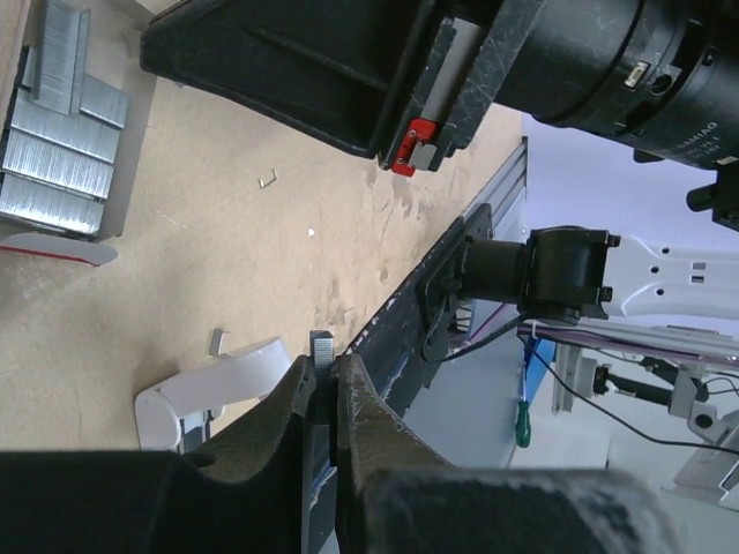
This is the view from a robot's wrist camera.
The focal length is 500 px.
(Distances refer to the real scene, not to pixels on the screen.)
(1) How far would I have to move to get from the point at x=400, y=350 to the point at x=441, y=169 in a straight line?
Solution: Roughly 176mm in a straight line.
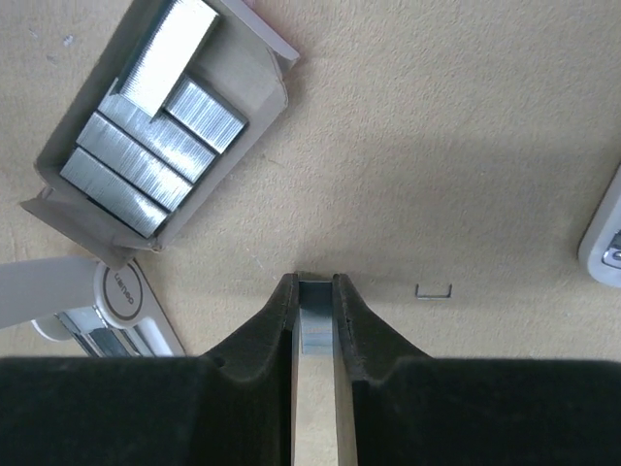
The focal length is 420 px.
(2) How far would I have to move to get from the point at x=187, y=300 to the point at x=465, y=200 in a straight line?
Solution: Roughly 107mm in a straight line.
